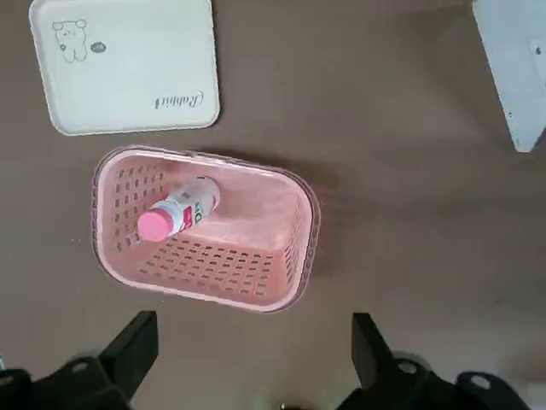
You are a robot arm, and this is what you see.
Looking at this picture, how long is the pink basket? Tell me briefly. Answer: Best guess, 29.8 cm.
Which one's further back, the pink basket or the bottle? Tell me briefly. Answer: The pink basket is deeper.
